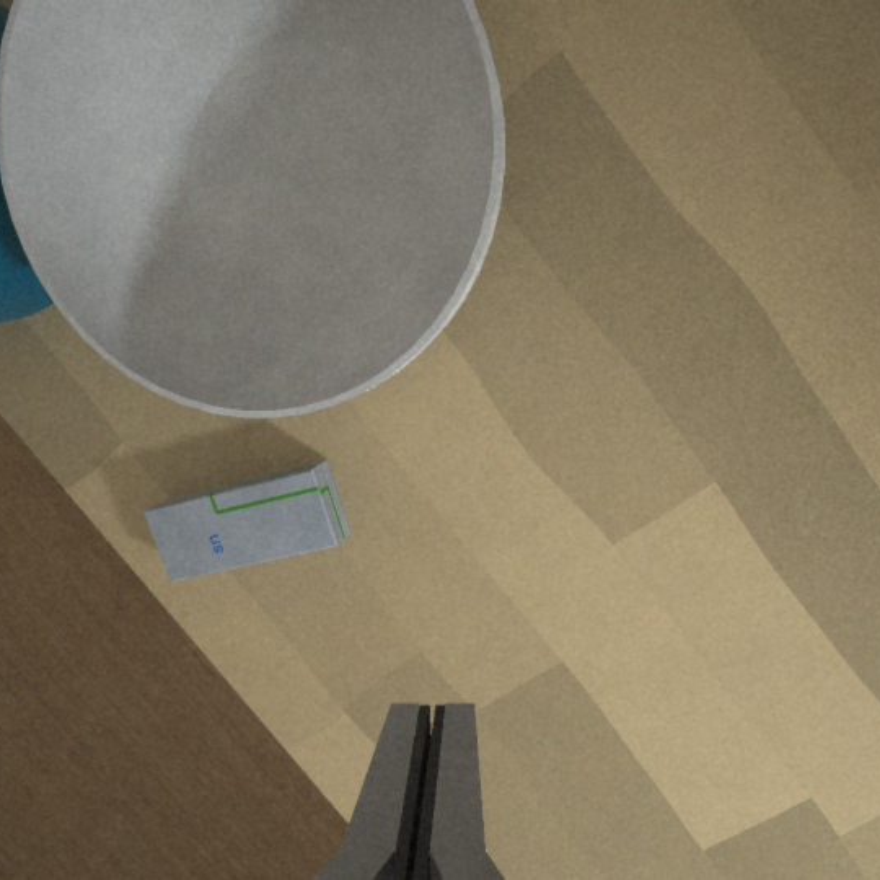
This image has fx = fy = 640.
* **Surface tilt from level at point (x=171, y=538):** 0 degrees
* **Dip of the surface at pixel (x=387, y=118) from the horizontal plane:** 0 degrees
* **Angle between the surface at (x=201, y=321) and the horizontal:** 48 degrees
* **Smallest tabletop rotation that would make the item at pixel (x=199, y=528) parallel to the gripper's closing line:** 15 degrees
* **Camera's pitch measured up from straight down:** 17 degrees
